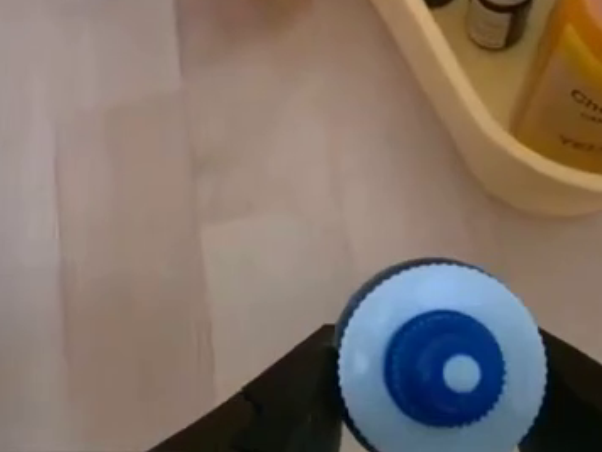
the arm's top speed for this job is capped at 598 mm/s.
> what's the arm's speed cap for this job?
the arm's speed is capped at 598 mm/s.
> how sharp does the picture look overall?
it's a bit soft and blurry, with little fine detail.
> I want to know how far the blue cap located at (438, 369) is from the camera. [mm] Answer in a sentence.
From the lens, the blue cap located at (438, 369) is about 64 millimeters away.
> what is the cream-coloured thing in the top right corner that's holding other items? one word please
tray
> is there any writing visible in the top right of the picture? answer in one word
yes
